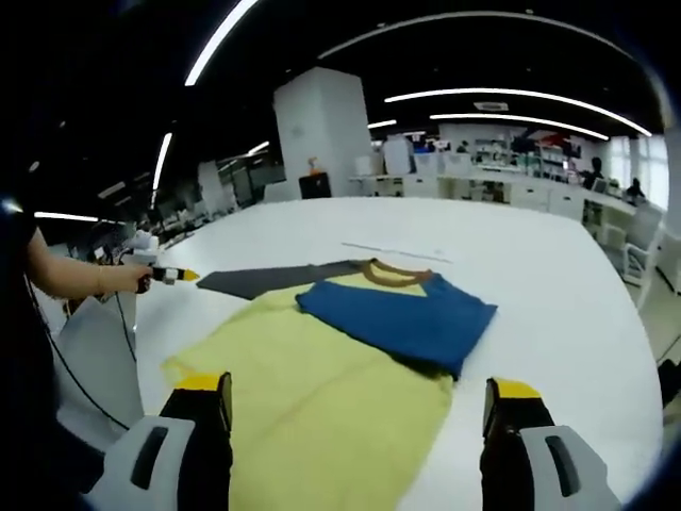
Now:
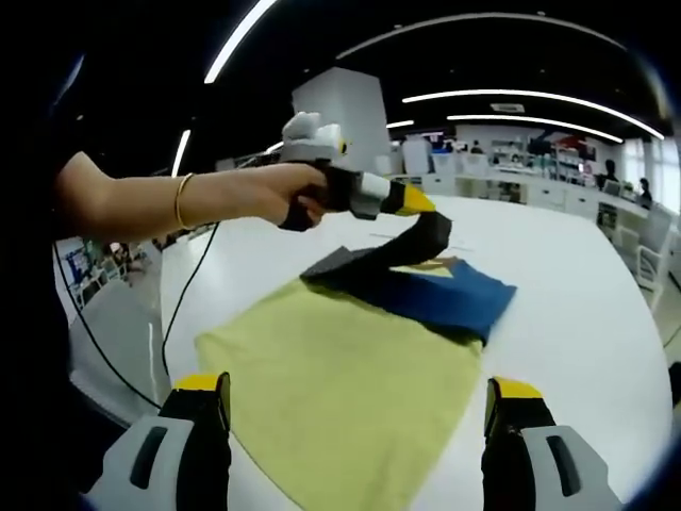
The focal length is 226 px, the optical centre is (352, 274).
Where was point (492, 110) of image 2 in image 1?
[475, 108]
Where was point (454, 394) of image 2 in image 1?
[418, 437]
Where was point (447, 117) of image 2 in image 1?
[430, 116]
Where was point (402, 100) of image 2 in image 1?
[384, 100]
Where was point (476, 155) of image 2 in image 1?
[458, 155]
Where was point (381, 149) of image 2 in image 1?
[362, 150]
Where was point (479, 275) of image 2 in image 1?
[455, 292]
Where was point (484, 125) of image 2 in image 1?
[467, 123]
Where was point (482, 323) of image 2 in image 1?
[454, 354]
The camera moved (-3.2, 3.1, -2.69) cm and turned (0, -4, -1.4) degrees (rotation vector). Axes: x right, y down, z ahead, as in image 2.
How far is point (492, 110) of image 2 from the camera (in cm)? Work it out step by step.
In image 1: (475, 108)
Lens distortion: too large to triangulate
Depth by eye ≈ 414.4 cm
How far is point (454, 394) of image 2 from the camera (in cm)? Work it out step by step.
In image 1: (418, 437)
Lens distortion: too large to triangulate
Depth by eye ≈ 17.8 cm
